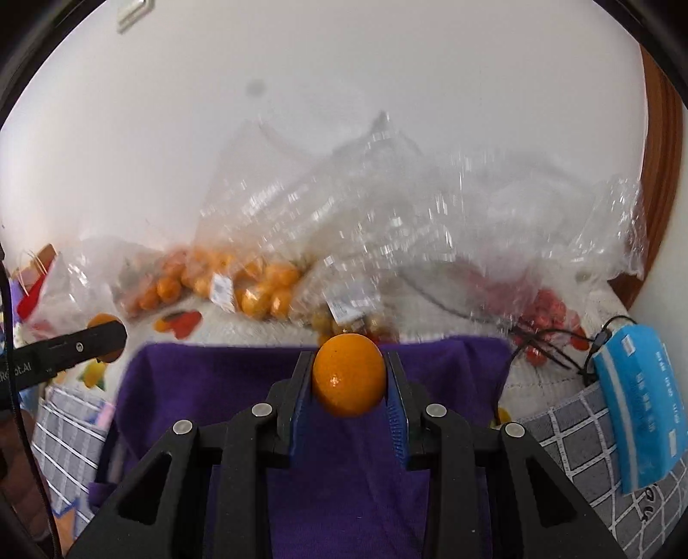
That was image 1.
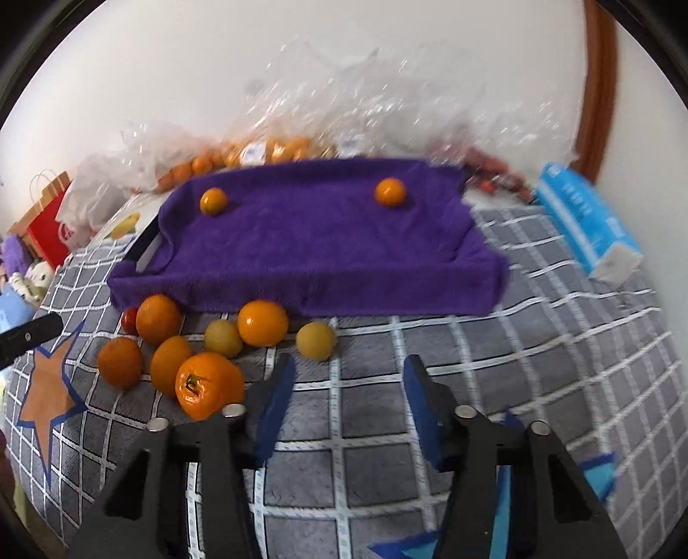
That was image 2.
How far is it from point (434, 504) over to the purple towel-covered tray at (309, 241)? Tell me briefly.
From point (434, 504) to the purple towel-covered tray at (309, 241) it is 0.225 m.
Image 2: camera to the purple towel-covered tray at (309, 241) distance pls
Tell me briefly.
In camera coordinates, the purple towel-covered tray at (309, 241) has a depth of 0.240 m.
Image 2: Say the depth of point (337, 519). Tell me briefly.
Point (337, 519) has a depth from the camera of 0.096 m.
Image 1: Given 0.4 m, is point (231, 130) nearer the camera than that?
yes
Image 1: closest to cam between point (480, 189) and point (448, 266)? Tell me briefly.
Comparing point (480, 189) with point (448, 266), the nearer to the camera is point (448, 266).
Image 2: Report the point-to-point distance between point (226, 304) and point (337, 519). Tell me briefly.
As the crow flies, point (226, 304) to point (337, 519) is 0.158 m.
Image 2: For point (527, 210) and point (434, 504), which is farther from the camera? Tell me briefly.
Between point (527, 210) and point (434, 504), the one lying at greater depth is point (527, 210).
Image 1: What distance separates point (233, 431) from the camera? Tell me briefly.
Along the camera's viewing axis, point (233, 431) is 0.065 m out.
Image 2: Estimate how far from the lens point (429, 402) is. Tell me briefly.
Point (429, 402) is at a depth of 0.079 m.
